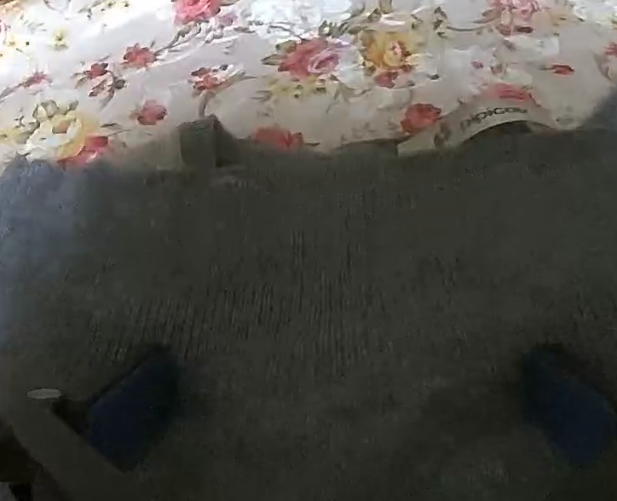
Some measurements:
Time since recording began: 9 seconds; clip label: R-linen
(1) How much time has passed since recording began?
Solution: 9 seconds
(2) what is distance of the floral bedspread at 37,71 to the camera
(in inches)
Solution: 9.4 inches.
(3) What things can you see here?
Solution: A dark grey textured fabric item, a floral cloth, a pale band with lettering, and two blue gripper tips.
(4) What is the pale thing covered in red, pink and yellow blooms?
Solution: It is a floral-patterned cloth that looks like a bedspread or cover.
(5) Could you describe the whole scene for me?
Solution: A dark grey piece of fabric with a ribbed texture fills most of the view, lying against a light cloth printed with flowers. A pale band with dark lettering shows along the fabric's upper edge. Two dark blue gripper tips reach in near the bottom on the left and right.
